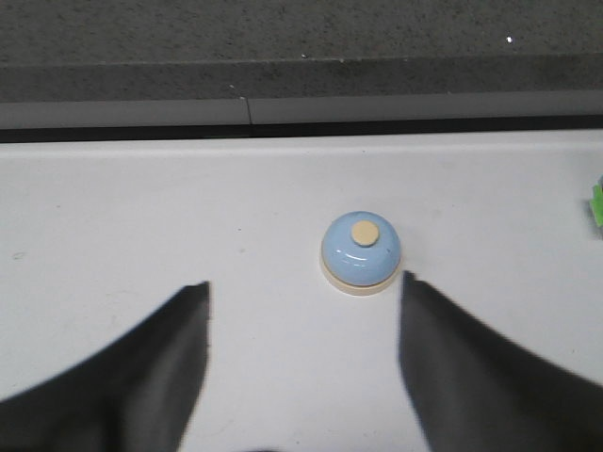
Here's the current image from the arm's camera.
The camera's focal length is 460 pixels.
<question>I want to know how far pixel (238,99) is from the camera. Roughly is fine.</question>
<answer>0.40 metres</answer>
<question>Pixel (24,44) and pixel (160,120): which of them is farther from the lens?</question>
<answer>pixel (160,120)</answer>
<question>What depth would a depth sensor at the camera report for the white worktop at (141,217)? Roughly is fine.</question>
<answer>0.40 metres</answer>
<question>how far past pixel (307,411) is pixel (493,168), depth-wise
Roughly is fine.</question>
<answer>0.10 metres</answer>
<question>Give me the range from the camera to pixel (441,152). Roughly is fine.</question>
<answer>0.42 metres</answer>
